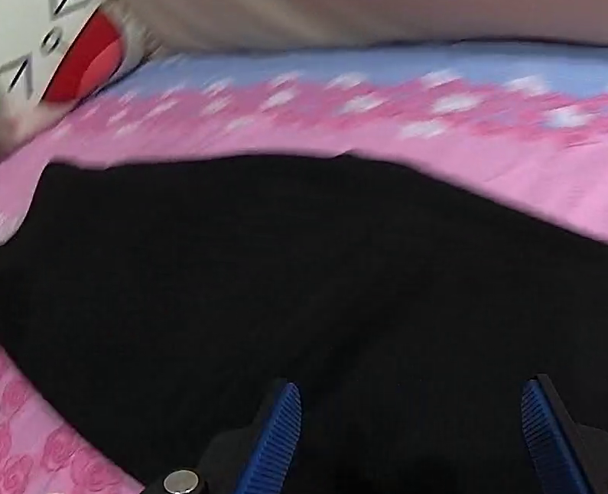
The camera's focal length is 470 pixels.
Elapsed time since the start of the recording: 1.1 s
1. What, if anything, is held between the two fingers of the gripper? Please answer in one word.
Nothing
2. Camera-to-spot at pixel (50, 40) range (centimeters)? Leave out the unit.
65.1
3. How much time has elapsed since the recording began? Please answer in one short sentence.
The elapsed time is 1.1 s.
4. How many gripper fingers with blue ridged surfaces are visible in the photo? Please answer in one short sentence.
Two gripper fingers with blue ridged surfaces are visible.
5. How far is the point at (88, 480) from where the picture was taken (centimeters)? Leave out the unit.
20.1
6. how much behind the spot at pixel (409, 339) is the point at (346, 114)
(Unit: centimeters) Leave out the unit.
22.0
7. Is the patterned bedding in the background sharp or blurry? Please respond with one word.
Blurry
